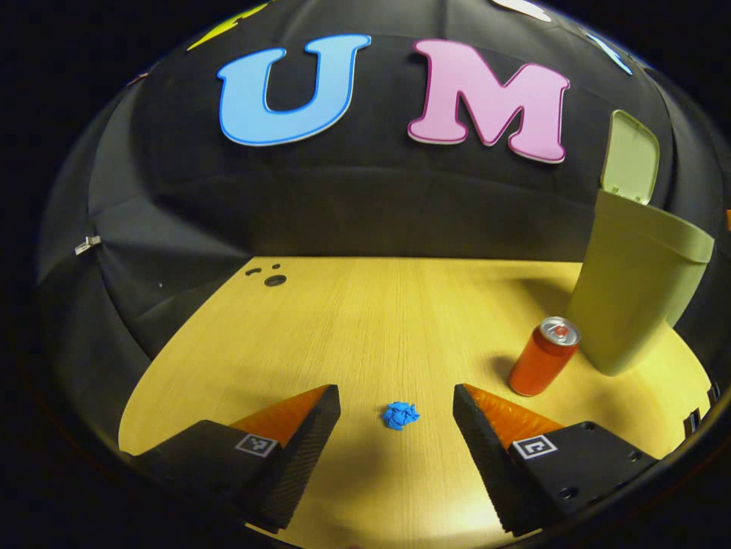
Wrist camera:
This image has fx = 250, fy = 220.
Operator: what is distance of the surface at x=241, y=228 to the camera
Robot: 557 millimetres.
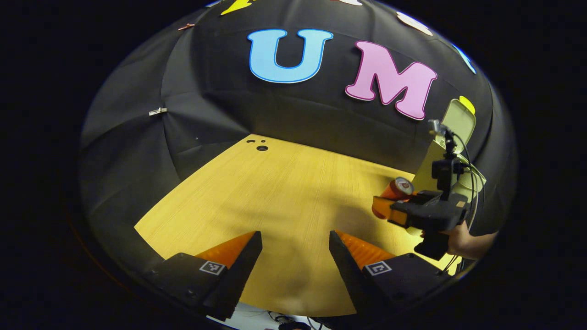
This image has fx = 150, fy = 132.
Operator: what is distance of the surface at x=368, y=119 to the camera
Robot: 511 millimetres.
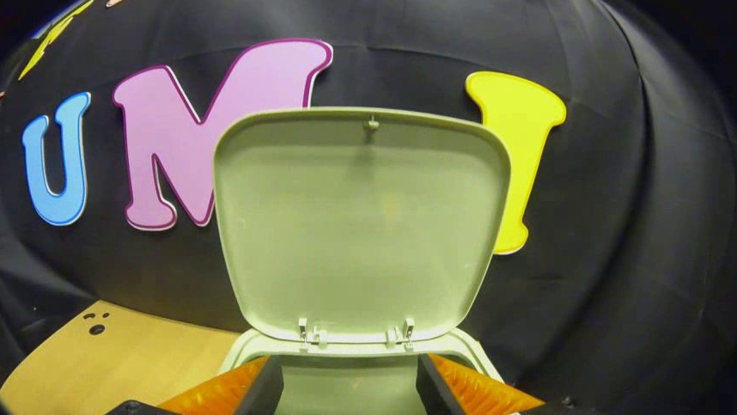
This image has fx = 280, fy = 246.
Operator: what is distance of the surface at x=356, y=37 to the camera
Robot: 286 millimetres.
